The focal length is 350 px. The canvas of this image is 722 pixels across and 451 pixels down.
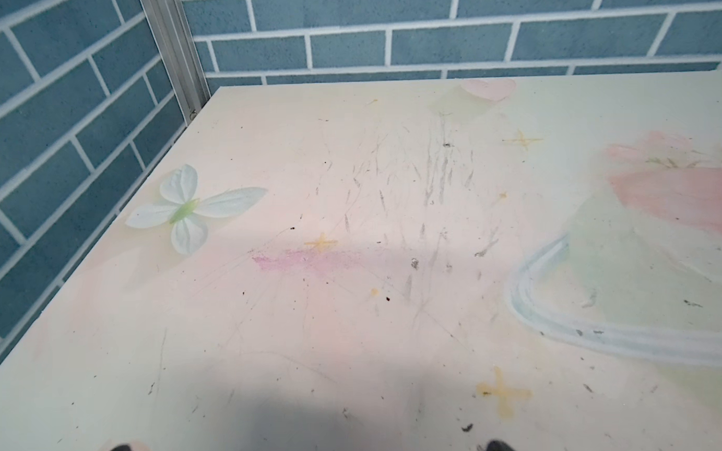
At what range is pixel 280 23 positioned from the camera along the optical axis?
1.368 ft

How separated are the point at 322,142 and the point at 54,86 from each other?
0.782 feet

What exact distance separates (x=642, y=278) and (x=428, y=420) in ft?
0.504

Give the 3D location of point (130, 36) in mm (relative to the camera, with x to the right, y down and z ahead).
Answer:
(-253, -192, 364)

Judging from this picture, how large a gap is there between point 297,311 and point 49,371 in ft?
0.513

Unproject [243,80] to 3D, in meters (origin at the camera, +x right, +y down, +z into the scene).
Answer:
(-0.161, -0.178, 0.463)

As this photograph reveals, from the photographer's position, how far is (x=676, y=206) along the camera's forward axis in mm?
274

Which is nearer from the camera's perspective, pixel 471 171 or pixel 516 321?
pixel 516 321

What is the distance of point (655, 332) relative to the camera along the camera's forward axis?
20.7 cm

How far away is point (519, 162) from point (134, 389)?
0.317 meters

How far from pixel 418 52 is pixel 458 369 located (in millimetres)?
344

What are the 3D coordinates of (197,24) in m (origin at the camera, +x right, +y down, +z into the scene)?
(-0.203, -0.228, 0.423)

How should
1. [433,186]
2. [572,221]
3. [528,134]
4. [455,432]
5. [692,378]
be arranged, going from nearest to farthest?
[455,432] < [692,378] < [572,221] < [433,186] < [528,134]

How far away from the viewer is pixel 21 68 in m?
0.246

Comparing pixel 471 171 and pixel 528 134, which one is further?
pixel 528 134

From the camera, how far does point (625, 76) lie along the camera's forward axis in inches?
15.97

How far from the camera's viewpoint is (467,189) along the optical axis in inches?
11.49

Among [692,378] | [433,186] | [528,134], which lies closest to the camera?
[692,378]

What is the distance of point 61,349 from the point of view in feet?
0.632

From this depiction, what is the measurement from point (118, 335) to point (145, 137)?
26.7cm

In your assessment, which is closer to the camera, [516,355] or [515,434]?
[515,434]

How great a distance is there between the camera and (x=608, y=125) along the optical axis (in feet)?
1.133

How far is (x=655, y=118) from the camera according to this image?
35.1cm
